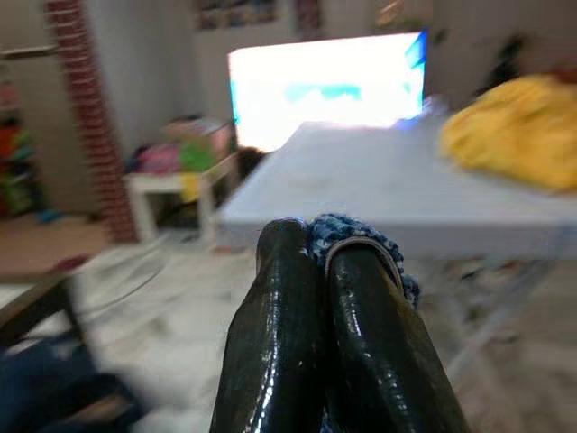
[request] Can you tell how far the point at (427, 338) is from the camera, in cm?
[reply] 6.2 centimeters.
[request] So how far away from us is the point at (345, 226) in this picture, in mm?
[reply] It's 83 millimeters away.
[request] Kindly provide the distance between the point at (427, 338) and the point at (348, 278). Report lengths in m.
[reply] That's roughly 0.017 meters.
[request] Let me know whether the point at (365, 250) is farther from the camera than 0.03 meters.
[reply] Yes
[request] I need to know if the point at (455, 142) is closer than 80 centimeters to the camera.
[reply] Yes
